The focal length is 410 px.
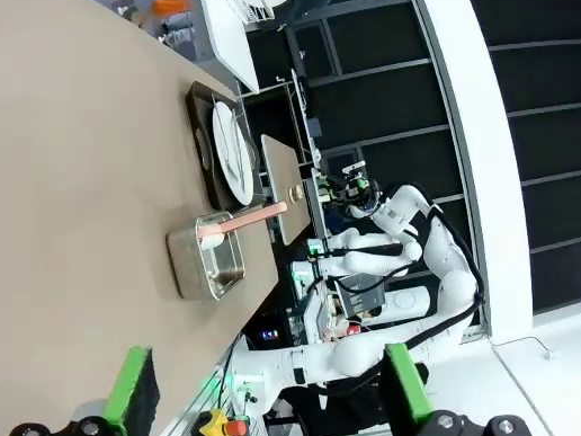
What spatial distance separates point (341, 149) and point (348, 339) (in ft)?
10.728

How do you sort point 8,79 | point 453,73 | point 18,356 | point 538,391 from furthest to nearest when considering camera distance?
1. point 453,73
2. point 538,391
3. point 8,79
4. point 18,356

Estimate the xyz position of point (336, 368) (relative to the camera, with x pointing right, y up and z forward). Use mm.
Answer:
(121, -384, 995)

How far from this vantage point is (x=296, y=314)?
208.9cm

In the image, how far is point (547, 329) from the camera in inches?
151.57

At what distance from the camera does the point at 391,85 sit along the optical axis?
3.912 m

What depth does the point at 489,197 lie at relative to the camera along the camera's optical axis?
3773mm

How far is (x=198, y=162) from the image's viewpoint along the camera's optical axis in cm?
77.5

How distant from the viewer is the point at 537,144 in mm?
3667

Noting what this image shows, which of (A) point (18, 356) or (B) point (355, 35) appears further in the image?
(B) point (355, 35)

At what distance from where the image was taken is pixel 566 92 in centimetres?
353.2

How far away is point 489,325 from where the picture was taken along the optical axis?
13.104 feet

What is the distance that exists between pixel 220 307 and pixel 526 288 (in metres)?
4.135

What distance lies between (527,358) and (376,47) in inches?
136.81

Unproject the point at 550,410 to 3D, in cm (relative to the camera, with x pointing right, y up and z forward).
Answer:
(216.8, -152.7, 261.6)

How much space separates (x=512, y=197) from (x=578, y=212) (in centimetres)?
88.9

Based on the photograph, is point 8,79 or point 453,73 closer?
point 8,79
